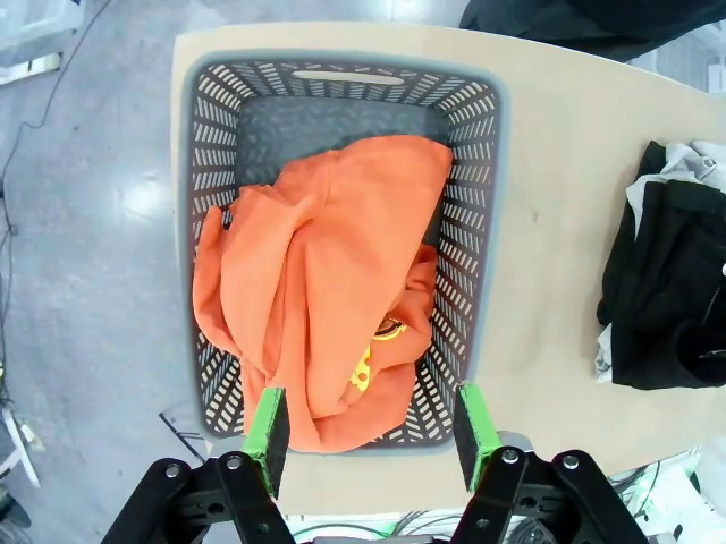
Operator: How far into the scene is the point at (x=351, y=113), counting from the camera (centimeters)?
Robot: 36.5
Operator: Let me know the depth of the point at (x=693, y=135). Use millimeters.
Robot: 386
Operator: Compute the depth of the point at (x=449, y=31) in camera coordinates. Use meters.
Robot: 0.351
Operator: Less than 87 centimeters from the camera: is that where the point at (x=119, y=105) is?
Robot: no
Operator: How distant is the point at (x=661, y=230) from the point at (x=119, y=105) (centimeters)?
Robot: 145.1
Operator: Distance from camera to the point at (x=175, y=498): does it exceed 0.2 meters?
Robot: no
